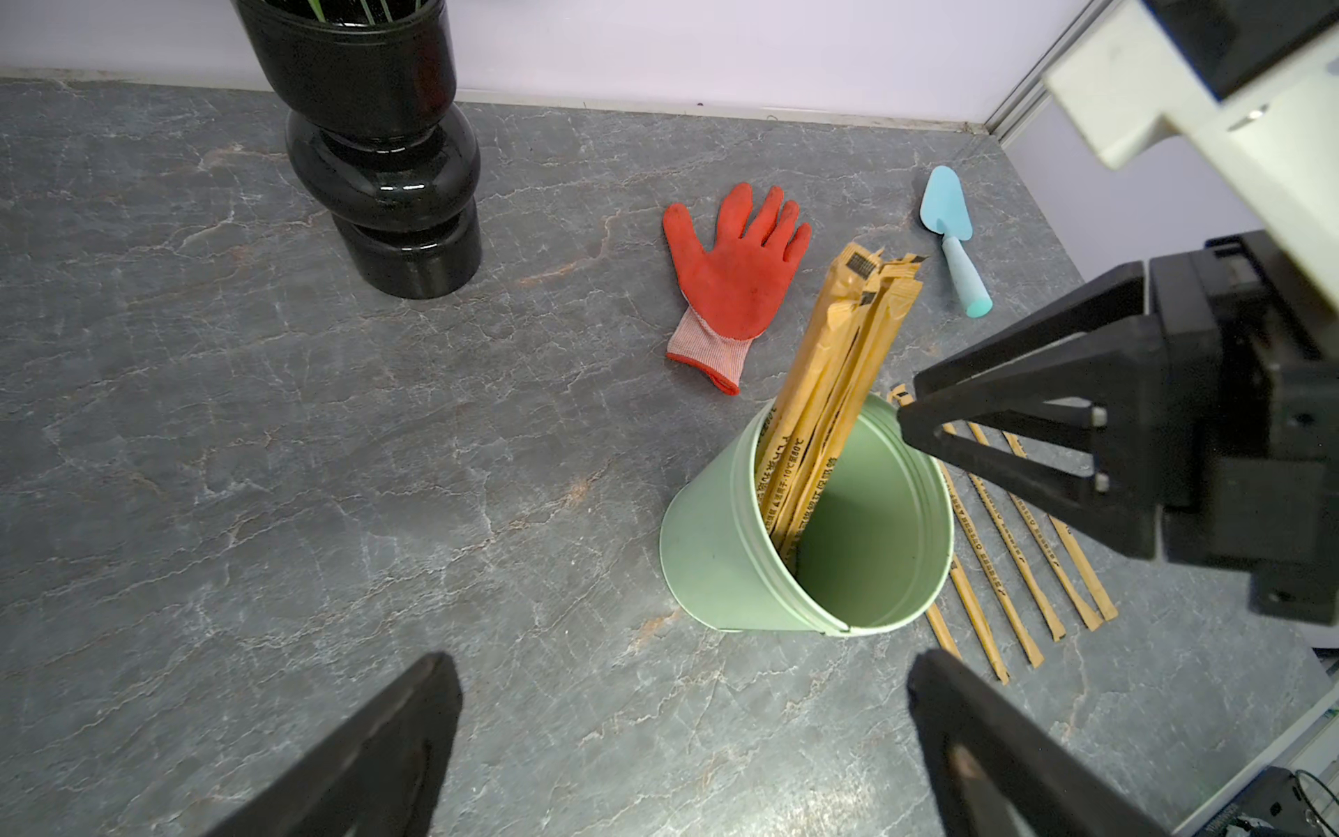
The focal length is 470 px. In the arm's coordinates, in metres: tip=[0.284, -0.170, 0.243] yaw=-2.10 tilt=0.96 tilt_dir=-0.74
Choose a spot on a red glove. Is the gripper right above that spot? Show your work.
Red glove: pixel (732, 280)
Going straight down, the gripper lands at: (571, 666)
Error right in the picture ≈ 0.116 m
Error up in the picture ≈ 0.294 m
Picture right, in the arm's axes = (cos(yaw), sin(yaw)) = (cos(-2.10), sin(-2.10)) = (-0.505, -0.863)
Picture up, in the arm's axes = (-sin(yaw), cos(yaw)) = (0.863, -0.505)
Move = error right × picture right + error up × picture up = 0.116 × (-0.505, -0.863) + 0.294 × (0.863, -0.505) = (0.195, -0.249) m
Target = tip + move = (0.284, -0.170) + (0.195, -0.249) = (0.479, -0.419) m
Distance to move = √(0.195² + (-0.249)²) = 0.316 m
Lined up (within 0.02 m)? 0.316 ≥ 0.02, so no
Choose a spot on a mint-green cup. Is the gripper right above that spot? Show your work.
Mint-green cup: pixel (899, 550)
Going straight down, the gripper lands at: (571, 666)
Error right in the picture ≈ 0.145 m
Error up in the picture ≈ 0.049 m
Picture right, in the arm's axes = (cos(yaw), sin(yaw)) = (cos(-2.10), sin(-2.10)) = (-0.505, -0.863)
Picture up, in the arm's axes = (-sin(yaw), cos(yaw)) = (0.863, -0.505)
Move = error right × picture right + error up × picture up = 0.145 × (-0.505, -0.863) + 0.049 × (0.863, -0.505) = (-0.031, -0.150) m
Target = tip + move = (0.284, -0.170) + (-0.031, -0.150) = (0.253, -0.320) m
Distance to move = √((-0.031)² + (-0.150)²) = 0.153 m
Lined up (within 0.02 m)? 0.153 ≥ 0.02, so no
